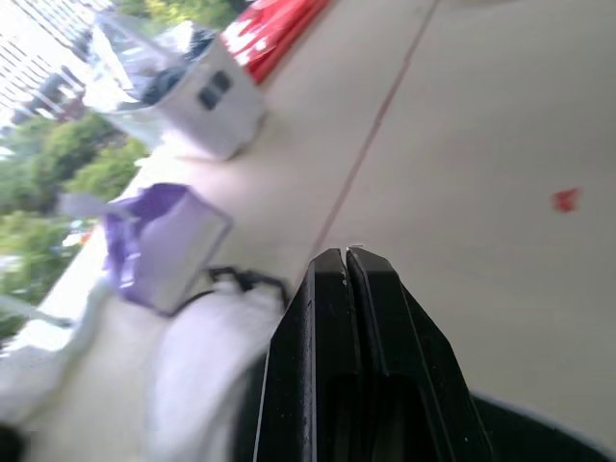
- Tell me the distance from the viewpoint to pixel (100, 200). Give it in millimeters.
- 241 mm
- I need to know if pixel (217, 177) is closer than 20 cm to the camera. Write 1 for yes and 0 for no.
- 0
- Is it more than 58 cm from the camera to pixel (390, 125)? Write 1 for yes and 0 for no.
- 0
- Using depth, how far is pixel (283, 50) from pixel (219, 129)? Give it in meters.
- 0.18 m
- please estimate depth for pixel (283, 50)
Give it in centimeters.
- 47 cm
